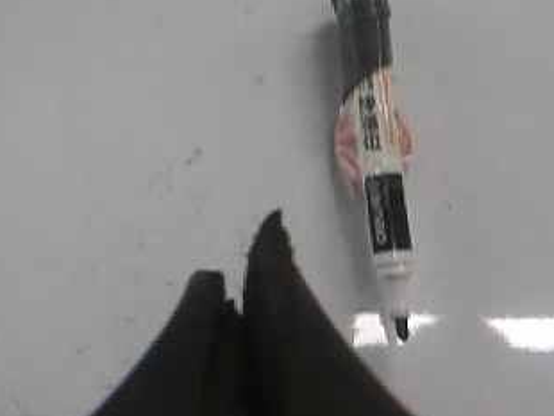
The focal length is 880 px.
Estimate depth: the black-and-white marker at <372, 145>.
Its depth is about 0.327 m.
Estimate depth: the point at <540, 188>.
Its depth is about 0.347 m.
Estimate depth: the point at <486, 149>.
Its depth is about 0.350 m.
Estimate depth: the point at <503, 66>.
Its depth is about 0.355 m.
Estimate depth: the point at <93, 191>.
Its depth is about 0.350 m.
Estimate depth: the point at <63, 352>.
Its depth is about 0.339 m.
